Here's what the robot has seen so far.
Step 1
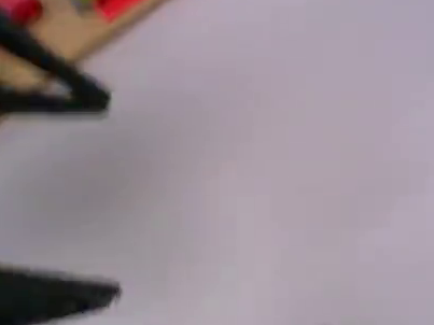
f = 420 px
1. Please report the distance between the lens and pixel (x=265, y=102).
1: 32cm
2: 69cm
1
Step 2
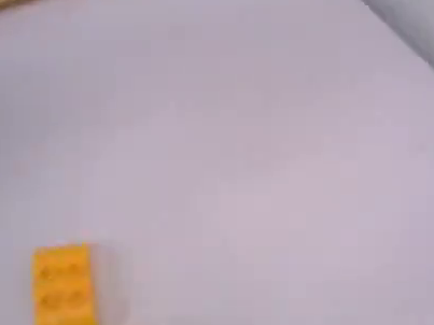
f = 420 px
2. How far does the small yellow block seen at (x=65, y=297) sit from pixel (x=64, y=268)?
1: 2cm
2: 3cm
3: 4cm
1
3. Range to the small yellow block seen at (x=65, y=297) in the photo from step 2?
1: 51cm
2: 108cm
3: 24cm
3
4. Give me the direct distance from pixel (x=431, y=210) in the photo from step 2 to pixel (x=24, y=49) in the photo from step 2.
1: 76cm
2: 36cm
2
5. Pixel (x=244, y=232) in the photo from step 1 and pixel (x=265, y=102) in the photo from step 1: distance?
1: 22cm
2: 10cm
2
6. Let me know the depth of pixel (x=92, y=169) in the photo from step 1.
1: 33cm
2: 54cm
1
